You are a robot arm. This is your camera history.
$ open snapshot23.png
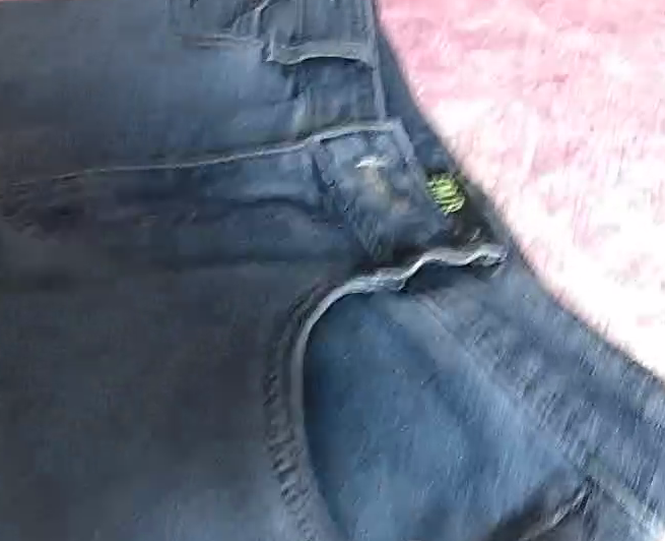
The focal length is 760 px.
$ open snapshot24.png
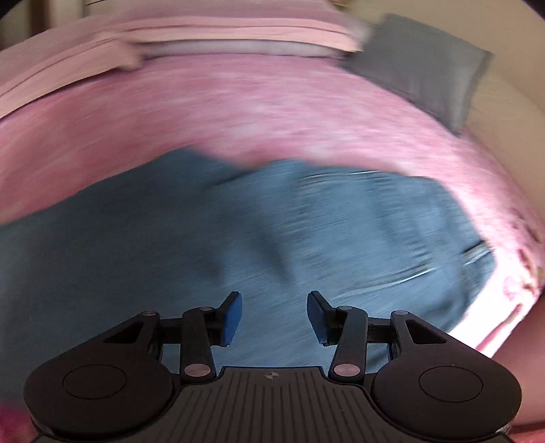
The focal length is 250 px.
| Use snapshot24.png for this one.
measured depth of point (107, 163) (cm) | 27.7 |
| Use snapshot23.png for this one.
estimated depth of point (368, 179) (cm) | 28.7 |
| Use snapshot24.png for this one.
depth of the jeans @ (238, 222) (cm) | 20.9 |
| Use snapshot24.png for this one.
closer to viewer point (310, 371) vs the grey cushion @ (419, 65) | point (310, 371) |
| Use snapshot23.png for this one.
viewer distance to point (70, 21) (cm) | 38.8 |
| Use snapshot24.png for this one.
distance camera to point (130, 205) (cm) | 21.4 |
